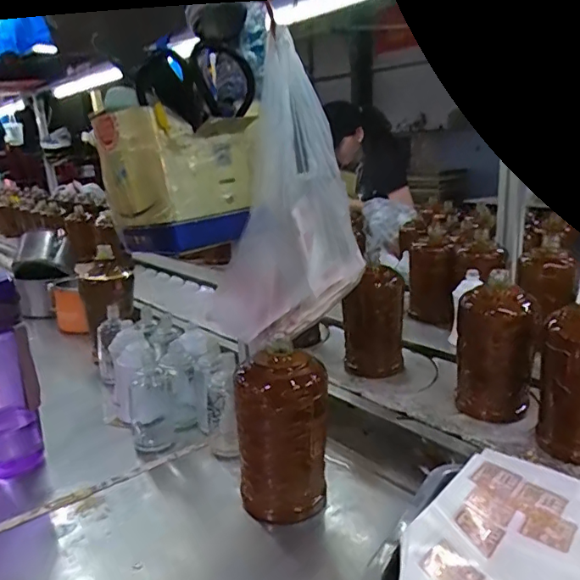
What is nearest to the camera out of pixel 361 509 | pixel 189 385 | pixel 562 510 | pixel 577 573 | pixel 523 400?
pixel 577 573

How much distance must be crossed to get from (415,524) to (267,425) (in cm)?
16.3

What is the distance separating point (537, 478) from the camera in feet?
1.528

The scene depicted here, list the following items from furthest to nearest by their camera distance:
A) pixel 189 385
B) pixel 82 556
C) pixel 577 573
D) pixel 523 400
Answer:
pixel 189 385
pixel 523 400
pixel 82 556
pixel 577 573

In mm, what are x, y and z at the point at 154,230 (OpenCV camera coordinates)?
(-135, -60, 512)

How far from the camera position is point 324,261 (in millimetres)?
559

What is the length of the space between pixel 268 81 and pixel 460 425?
45.6cm

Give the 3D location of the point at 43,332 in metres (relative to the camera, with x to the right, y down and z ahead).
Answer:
(-0.549, 0.095, 1.142)

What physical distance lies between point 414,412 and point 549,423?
0.157 metres

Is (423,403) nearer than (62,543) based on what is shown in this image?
No

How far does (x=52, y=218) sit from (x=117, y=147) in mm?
1388

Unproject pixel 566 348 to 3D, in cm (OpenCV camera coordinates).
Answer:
(28.4, 6.0, 52.7)

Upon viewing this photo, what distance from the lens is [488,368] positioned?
629mm

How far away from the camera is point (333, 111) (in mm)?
1954

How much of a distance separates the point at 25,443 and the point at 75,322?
1.651 ft

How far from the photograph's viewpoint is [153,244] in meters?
0.523

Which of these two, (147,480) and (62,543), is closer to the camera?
(62,543)

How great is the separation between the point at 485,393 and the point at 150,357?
0.424 m

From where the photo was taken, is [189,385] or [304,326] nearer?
[304,326]

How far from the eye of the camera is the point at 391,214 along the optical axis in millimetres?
1499

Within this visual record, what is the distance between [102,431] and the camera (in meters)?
0.713

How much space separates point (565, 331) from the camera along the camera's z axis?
0.545 metres

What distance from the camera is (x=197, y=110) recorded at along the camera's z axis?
0.487 meters
